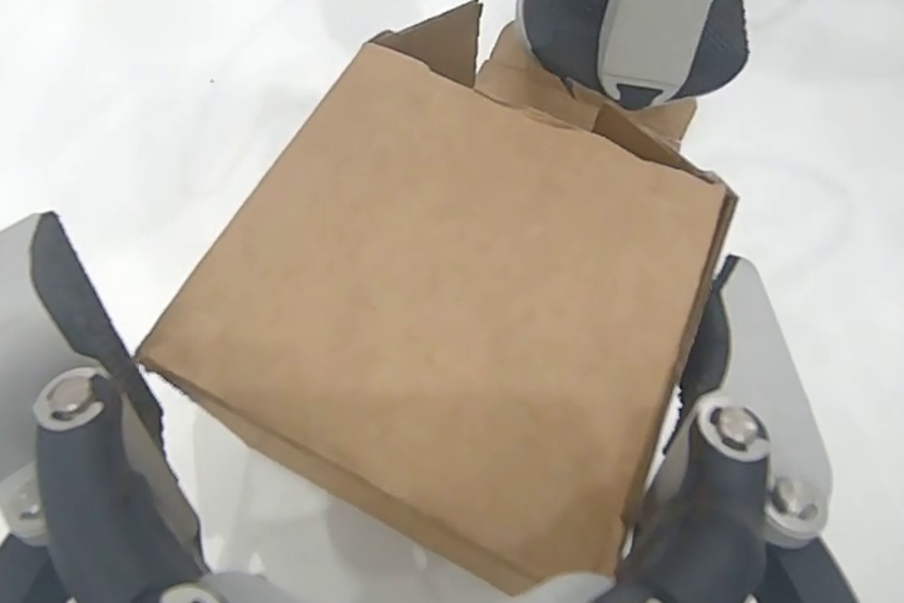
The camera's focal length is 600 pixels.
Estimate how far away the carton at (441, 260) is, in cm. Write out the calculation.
True size ≈ 8.3 cm
Opposite edges: (274, 163), (672, 393)
Size in pixels = sqrt((672 - 274)^2 + (393 - 163)^2) = 460 px
Distance = focal length * true size / size in pixels = 600 * 8.3 / 460 = 10.8 cm
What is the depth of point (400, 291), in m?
0.103
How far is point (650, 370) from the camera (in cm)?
10.0
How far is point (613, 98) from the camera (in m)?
0.152
